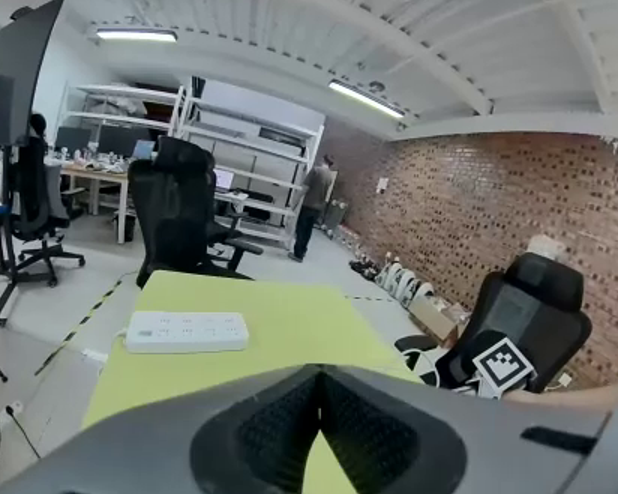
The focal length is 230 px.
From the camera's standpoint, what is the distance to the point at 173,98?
8.154 feet

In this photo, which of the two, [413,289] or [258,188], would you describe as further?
[258,188]

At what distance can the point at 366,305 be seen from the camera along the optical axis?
2.43 meters

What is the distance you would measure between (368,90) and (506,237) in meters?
3.01

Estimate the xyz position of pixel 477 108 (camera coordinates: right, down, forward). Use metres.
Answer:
(2.040, -1.717, 2.131)

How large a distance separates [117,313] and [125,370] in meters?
1.39

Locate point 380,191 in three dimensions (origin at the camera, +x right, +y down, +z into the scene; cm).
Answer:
(135.1, -106.8, 414.2)

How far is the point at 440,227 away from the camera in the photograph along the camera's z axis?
8.887 feet

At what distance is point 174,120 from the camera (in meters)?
2.57

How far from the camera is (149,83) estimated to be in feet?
11.75

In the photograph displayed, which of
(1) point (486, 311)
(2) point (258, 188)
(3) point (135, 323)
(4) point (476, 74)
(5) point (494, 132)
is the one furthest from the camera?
(2) point (258, 188)

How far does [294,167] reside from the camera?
4634 mm

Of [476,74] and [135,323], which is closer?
[135,323]

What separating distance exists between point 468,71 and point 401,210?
2190mm

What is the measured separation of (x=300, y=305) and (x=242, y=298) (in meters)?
0.17

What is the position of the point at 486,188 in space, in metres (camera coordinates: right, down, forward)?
(2.005, -0.684, 2.126)

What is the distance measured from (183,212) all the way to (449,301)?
108.54 inches

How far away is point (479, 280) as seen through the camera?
6.742 ft

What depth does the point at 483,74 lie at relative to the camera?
173.5 cm

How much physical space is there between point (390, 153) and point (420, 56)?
230.5cm

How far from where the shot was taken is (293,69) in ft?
9.48

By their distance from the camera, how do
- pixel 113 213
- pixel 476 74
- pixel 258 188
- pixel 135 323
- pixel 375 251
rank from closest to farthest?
pixel 135 323 → pixel 476 74 → pixel 113 213 → pixel 375 251 → pixel 258 188

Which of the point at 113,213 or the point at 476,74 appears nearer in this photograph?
the point at 476,74
